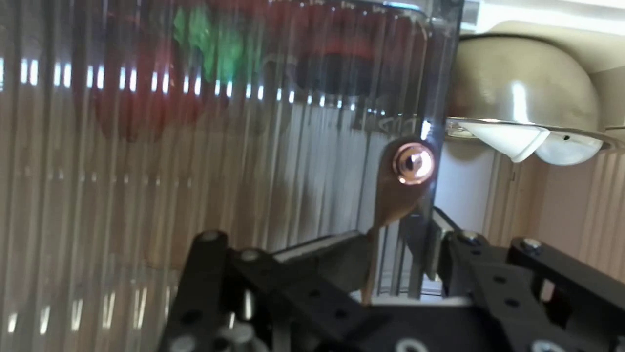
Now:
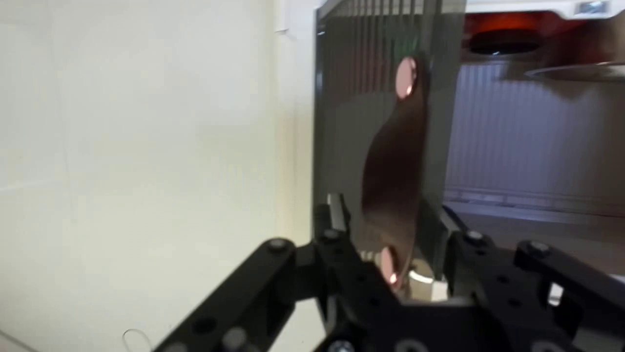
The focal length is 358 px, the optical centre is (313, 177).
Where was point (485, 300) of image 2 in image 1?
on the gripper
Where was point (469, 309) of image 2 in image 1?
on the gripper
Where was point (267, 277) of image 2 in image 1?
on the gripper
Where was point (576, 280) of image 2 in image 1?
on the gripper
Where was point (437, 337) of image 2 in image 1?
on the gripper
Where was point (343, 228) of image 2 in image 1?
on the gripper
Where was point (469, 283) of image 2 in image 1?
on the gripper
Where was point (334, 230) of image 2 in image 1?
on the gripper
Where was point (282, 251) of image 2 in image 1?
on the gripper
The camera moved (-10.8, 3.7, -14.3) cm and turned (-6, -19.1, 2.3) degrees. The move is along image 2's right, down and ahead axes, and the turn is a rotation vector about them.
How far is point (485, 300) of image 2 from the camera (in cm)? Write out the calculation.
Match in image 1: it moves with the camera, so can't triangulate
Estimated depth: about 9.3 cm
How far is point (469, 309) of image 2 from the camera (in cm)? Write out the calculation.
Match in image 1: it moves with the camera, so can't triangulate
Estimated depth: about 9.5 cm
